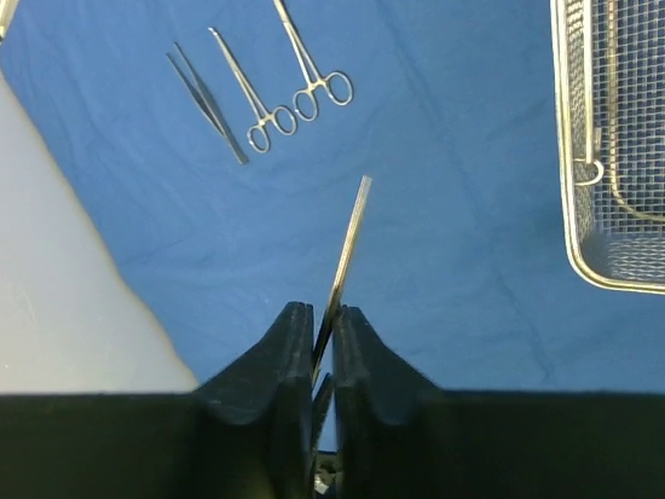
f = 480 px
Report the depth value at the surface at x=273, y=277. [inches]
22.5
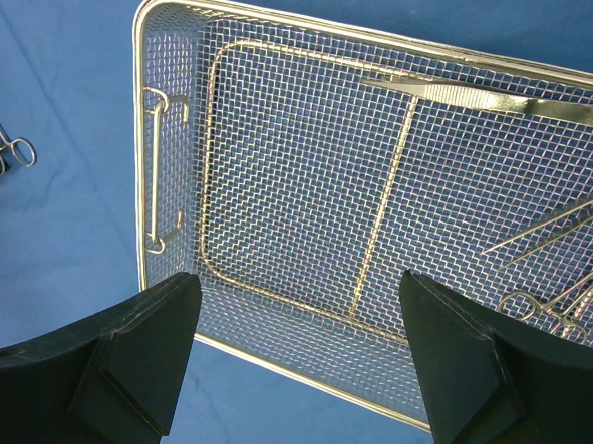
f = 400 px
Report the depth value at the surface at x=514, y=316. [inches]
11.6
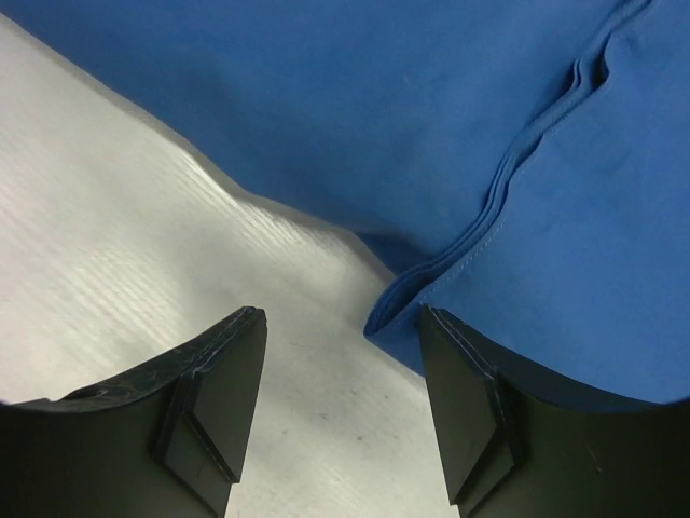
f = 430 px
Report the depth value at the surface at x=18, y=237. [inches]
6.6
